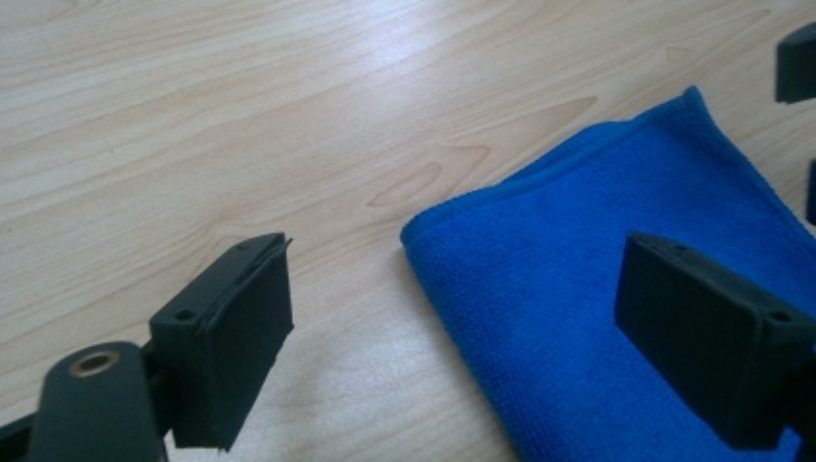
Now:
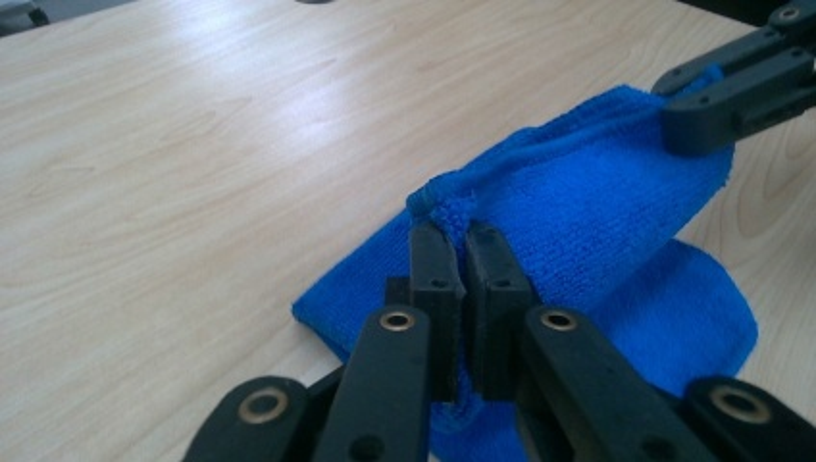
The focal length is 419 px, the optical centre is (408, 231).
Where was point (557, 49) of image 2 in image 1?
out of view
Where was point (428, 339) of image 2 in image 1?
on the gripper
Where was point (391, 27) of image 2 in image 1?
[663, 53]
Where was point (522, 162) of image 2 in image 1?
moved
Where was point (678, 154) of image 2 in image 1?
moved
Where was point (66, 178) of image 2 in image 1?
hidden
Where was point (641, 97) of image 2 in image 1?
moved
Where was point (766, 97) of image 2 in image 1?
moved
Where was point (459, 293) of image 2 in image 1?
on the gripper
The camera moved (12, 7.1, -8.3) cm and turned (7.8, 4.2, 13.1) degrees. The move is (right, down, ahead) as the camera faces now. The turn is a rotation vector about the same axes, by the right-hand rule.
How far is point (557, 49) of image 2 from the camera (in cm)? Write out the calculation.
Match in image 1: out of view, so can't triangulate
Depth ≈ 33.5 cm
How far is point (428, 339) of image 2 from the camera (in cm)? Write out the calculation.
Match in image 1: it moves with the camera, so can't triangulate
Depth ≈ 6.7 cm
